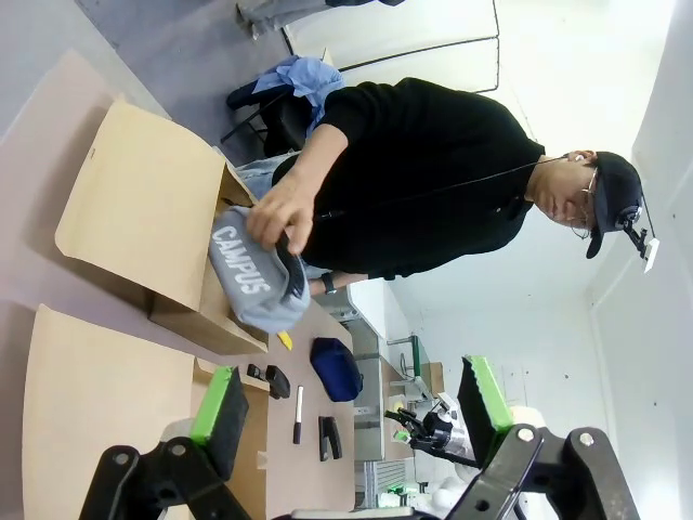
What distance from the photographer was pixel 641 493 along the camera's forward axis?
81.94 inches

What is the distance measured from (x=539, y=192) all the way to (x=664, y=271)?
2739mm

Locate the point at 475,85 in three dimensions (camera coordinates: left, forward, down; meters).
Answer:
(-1.066, 2.880, -1.487)

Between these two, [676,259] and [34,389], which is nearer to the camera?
[34,389]

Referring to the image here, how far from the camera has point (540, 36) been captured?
2.32 meters

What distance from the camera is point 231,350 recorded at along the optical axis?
0.61 metres

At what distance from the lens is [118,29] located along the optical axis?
4.224ft

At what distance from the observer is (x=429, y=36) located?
8.647 feet

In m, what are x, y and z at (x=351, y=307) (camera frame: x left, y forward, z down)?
(-0.020, 1.562, 0.165)

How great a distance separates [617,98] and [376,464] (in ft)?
10.80

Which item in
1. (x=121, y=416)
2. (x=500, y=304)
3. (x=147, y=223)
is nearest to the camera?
(x=121, y=416)

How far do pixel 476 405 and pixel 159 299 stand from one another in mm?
454

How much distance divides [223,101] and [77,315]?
2.10m

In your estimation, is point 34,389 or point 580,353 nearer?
point 34,389

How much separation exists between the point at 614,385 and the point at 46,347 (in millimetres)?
3939

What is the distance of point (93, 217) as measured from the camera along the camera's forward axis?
356mm

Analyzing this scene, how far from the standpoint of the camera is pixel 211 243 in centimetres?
51.1

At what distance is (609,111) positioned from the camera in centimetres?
262.0

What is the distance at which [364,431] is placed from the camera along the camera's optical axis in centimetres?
209.4

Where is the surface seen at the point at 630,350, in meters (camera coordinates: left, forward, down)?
(-2.505, 2.764, 0.746)

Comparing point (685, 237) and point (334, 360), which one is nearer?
point (334, 360)

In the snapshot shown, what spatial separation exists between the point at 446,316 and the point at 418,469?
164.5 centimetres

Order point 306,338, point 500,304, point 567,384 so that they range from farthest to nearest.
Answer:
point 500,304
point 567,384
point 306,338
